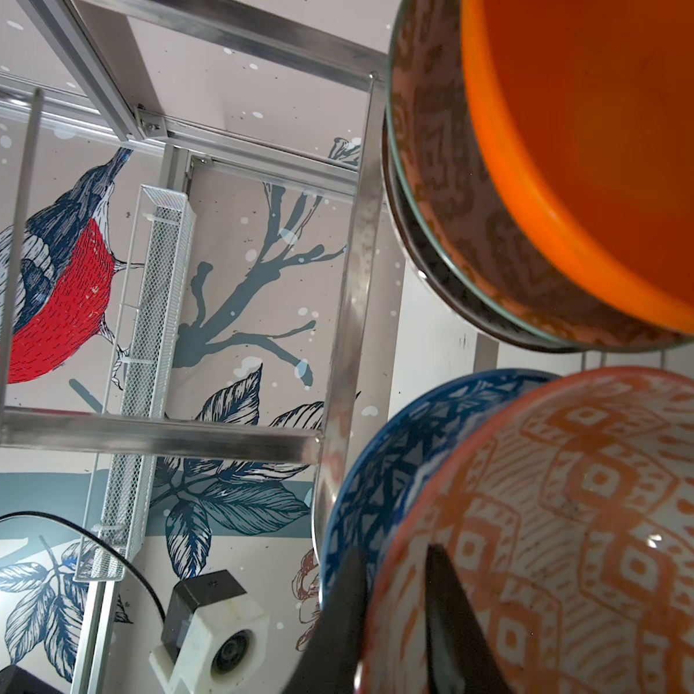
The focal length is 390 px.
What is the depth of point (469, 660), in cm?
6.1
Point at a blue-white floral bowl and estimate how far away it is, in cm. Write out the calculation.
Pixel: (365, 499)
Opposite edges: (320, 570), (499, 369)
Size in pixels = √((499 - 320)² + (570 - 369)²) = 269 px
Real size ≈ 7.5 cm
Distance = focal length · real size / size in pixels = 390 · 7.5 / 269 = 10.9 cm
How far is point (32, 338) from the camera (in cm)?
53.5
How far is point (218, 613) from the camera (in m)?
0.187
